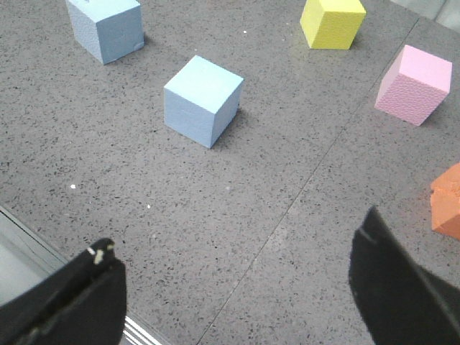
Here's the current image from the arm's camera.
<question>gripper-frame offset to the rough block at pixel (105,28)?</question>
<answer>left: 14.3 cm; up: 7.3 cm; forward: 32.9 cm</answer>
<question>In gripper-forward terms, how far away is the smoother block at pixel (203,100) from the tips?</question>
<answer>about 24.5 cm</answer>
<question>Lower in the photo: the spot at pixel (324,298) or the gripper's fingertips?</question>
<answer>the spot at pixel (324,298)</answer>
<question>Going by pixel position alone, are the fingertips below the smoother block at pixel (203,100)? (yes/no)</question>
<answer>yes</answer>
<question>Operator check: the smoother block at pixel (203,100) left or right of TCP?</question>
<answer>left</answer>
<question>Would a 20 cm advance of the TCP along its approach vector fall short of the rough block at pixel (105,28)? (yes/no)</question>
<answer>yes</answer>
